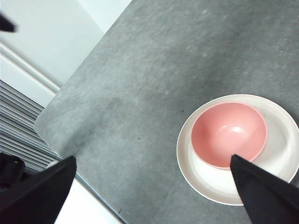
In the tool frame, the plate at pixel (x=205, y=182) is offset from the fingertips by 9.1 cm right, 17.7 cm down and 19.4 cm forward.
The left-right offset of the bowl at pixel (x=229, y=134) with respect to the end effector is 14.2 cm right.
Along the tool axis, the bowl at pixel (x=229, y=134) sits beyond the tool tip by 24.8 cm.
